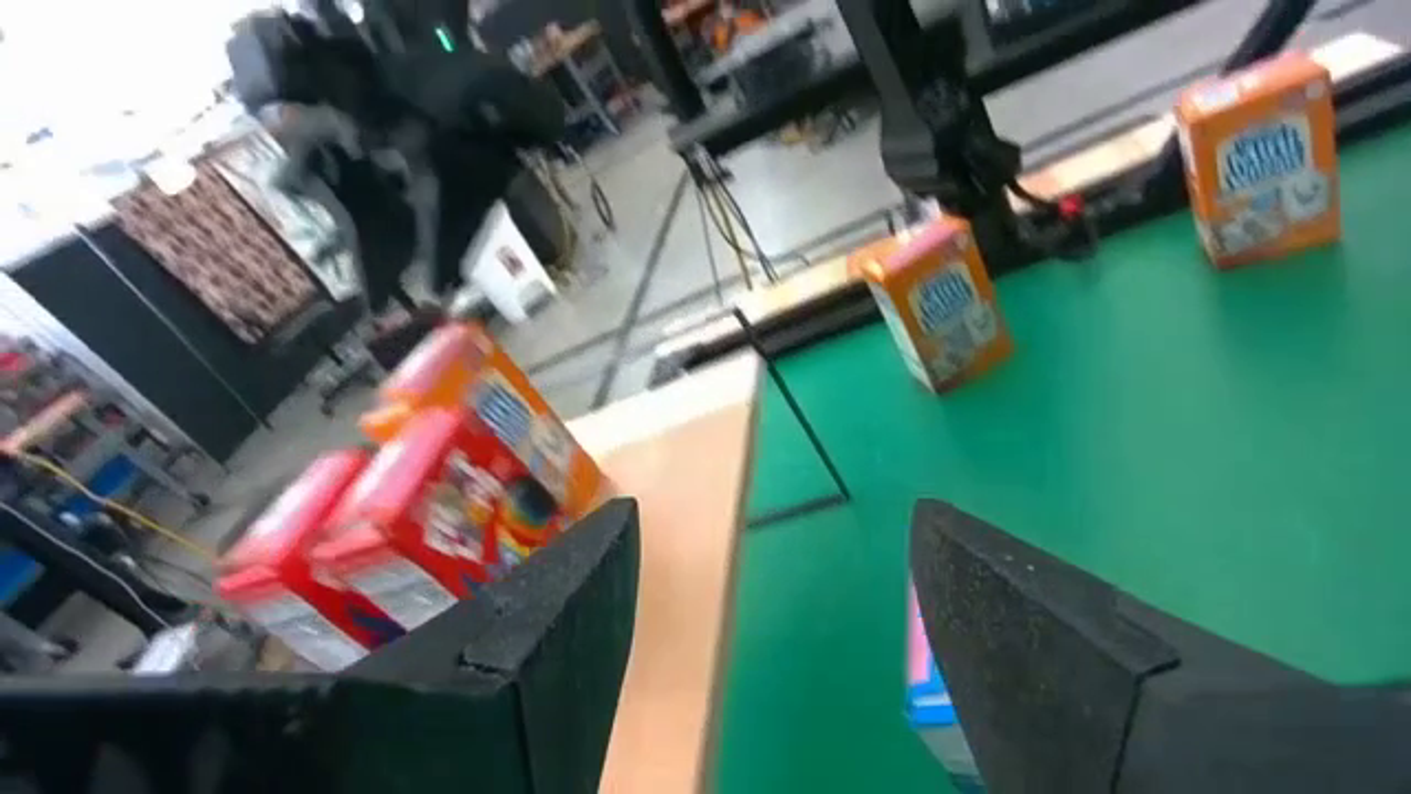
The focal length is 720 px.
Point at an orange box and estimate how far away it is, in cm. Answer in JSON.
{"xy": [1257, 129], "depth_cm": 45.0}
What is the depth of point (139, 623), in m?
2.857
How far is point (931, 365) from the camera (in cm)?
54.9
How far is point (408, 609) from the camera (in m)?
0.273
